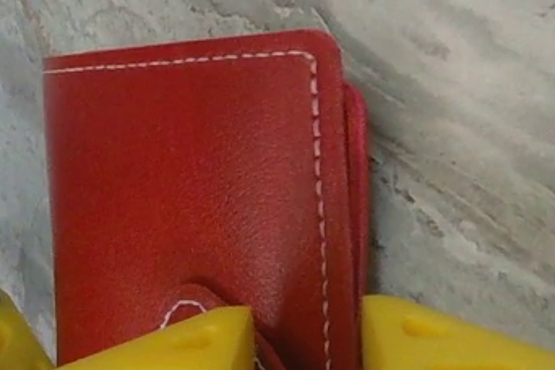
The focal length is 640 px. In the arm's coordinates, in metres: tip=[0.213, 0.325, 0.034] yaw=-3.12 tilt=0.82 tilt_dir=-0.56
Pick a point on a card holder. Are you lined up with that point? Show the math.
Card holder: pixel (192, 189)
Going straight down, the gripper lands at: (310, 329)
Gap right in the image ≈ -0.025 m
Gap up in the image ≈ 0.019 m
Image right, in the arm's axes = (cos(yaw), sin(yaw)) = (cos(-3.12), sin(-3.12)) = (-1.000, -0.022)
Image up, in the arm's axes = (-sin(yaw), cos(yaw)) = (0.022, -1.000)
Move = gap right × image right + gap up × image up = -0.025 × (-1.000, -0.022) + 0.019 × (0.022, -1.000) = (0.025, -0.018) m
New position = tip + move = (0.213, 0.325) + (0.025, -0.018) = (0.238, 0.307) m
Length of the move = √(0.025² + (-0.018)²) = 0.031 m
Lined up (within 0.02 m)? 0.031 ≥ 0.02, so no
